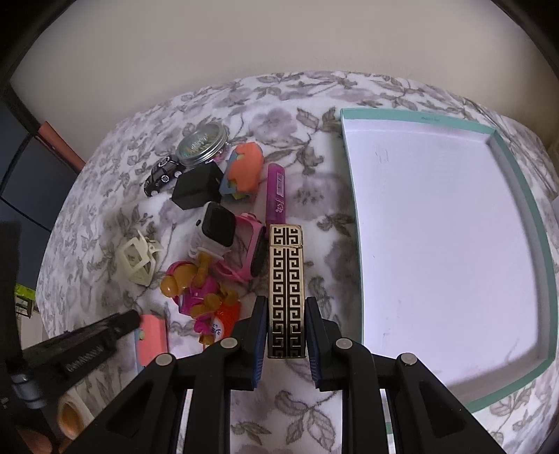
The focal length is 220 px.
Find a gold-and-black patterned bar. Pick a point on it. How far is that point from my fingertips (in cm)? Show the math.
Where the fingertips would meet: pixel (285, 305), depth ≈ 12.9 cm
Gold-and-black patterned bar: pixel (285, 290), depth ≈ 11.4 cm
Ahead = object depth − fingertip depth = 11.4 − 12.9 = -1.5 cm
Right of the fingertips ≈ 0.0 cm
Down from the fingertips ≈ -1.3 cm
Straight-line distance = √(ahead² + right² + down²) = √((-1.5)² + 0.0² + (-1.3)²) = 2.0 cm
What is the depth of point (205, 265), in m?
0.150
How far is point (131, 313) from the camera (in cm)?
15.2
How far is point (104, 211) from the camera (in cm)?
29.1
